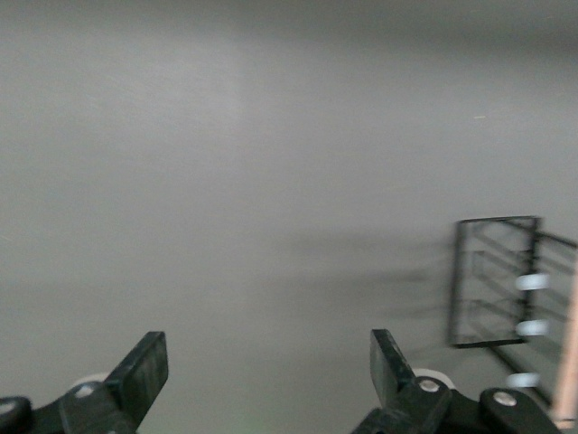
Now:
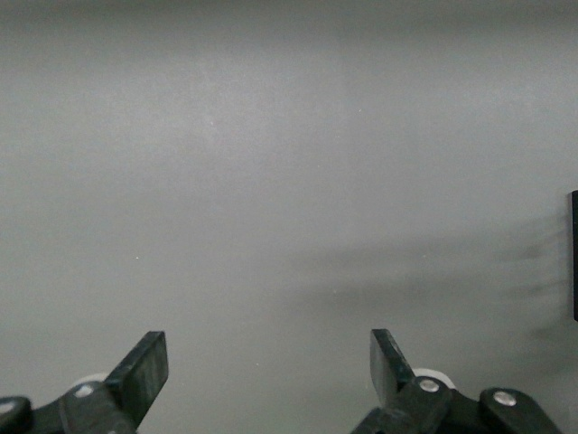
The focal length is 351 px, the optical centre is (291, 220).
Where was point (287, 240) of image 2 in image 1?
[169, 237]
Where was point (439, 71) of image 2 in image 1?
[339, 82]
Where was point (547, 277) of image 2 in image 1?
[429, 300]
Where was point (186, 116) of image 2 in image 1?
[68, 94]
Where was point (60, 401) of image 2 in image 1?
on the gripper
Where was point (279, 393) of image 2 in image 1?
hidden
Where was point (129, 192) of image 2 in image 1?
[1, 167]
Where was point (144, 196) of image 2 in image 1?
[18, 174]
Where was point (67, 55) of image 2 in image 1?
out of view
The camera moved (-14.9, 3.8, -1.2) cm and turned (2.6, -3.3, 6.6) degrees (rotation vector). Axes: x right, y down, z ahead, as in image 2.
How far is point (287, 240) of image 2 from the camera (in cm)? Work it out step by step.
In image 1: (169, 237)
Lens distortion: small
Without the rotation = (169, 237) rotated by (-2.6, 3.3, -6.6) degrees = (194, 265)
Disparity in x = 194 - 287 = -93 px
Pixels from centre = 194 - 291 = -97 px
Depth = (focal length × move right - pixels from centre × move ahead) / disparity = (351 × (-14.9) - (-97) × (-1.2)) / (-93) = (-5229.9 - 116.4) / (-93) = -5346.3 / (-93) = 57.5 cm
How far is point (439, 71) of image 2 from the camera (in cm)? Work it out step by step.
In image 1: (339, 82)
Lens distortion: small
Without the rotation = (339, 82) rotated by (-2.6, 3.3, -6.6) degrees = (344, 93)
Disparity in x = 344 - 439 = -95 px
Pixels from centre = 344 - 291 = 53 px
Depth = (focal length × move right - pixels from centre × move ahead) / disparity = (351 × (-14.9) - 53 × (-1.2)) / (-95) = (-5229.9 - (-63.6)) / (-95) = -5166.3 / (-95) = 54.4 cm
